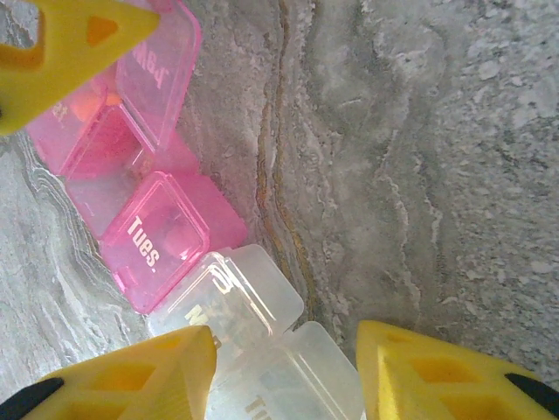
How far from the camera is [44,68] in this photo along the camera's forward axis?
0.187 ft

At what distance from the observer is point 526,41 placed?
7.3 centimetres

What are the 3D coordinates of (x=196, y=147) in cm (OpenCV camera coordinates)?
(-2.9, -2.1, 11.7)

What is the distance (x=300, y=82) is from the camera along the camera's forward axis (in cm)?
9.7

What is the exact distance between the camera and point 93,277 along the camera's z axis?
5.88 inches

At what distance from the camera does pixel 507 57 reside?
0.075 m

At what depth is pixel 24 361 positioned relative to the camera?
0.183 m

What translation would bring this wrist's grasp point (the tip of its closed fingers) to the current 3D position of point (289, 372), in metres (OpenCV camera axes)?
(0.001, 0.005, -0.009)

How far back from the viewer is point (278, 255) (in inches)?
4.18

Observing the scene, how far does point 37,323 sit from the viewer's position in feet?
0.572

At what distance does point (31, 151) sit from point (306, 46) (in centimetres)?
14.5

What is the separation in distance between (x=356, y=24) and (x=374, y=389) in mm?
91

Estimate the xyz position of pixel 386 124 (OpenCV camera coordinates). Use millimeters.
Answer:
(27, -22, 88)

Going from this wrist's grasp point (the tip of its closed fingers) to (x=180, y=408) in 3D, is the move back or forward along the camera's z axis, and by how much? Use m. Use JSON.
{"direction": "back", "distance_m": 0.026}

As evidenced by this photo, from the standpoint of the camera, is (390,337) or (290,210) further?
(290,210)

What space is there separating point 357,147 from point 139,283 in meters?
0.075

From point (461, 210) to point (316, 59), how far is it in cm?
5.5

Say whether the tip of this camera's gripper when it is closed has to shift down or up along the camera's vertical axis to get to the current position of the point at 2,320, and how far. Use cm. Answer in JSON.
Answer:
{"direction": "down", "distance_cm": 2.7}

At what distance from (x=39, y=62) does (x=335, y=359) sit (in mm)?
93

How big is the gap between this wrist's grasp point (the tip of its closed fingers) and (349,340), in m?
0.020

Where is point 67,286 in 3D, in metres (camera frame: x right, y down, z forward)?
(-0.100, 0.036, 0.159)

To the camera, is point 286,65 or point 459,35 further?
point 286,65

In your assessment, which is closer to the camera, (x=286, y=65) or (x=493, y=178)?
(x=493, y=178)

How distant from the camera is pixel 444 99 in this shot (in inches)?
3.21

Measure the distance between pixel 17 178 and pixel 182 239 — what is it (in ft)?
0.428
